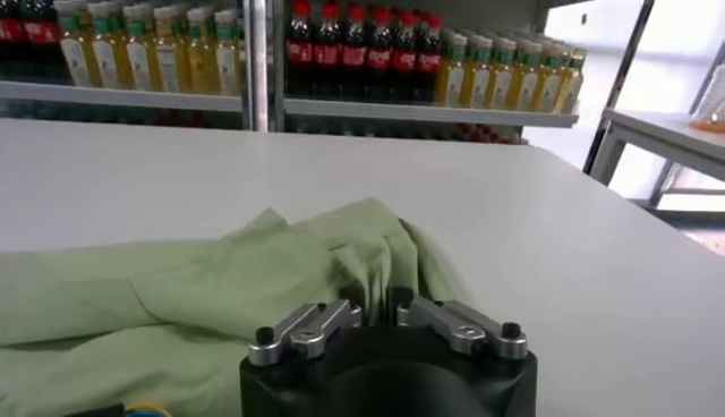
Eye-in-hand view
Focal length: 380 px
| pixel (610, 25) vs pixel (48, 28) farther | pixel (610, 25) |
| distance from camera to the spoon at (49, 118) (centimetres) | No spoon in this image |
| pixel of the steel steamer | Not in this picture |
